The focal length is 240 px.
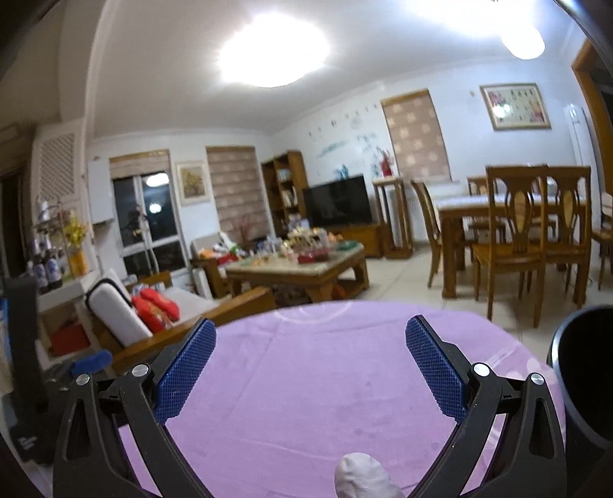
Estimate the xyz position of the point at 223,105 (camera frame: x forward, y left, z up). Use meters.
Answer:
(3.032, 1.343, 2.400)

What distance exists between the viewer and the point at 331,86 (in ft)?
10.107

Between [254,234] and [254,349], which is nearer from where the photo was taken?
[254,349]

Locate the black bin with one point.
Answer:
[585,379]

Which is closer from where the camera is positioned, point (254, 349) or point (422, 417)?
point (422, 417)

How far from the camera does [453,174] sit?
2.829 m

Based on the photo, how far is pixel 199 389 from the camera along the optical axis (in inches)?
10.62

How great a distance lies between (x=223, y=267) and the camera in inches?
120.57

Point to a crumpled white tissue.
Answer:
(362, 475)

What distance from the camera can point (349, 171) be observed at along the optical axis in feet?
12.711

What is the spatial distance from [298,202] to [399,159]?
77.71 inches

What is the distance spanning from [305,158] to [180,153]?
2340mm

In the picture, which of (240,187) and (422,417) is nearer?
(422,417)

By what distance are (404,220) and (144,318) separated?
10.718ft

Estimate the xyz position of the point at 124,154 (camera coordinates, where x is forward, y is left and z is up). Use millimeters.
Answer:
(2604, 2853, 1591)

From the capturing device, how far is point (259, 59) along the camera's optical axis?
6.488 ft

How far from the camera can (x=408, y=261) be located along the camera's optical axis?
304.1 centimetres

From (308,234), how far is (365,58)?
8.545 ft

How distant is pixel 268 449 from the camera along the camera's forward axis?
0.172 metres
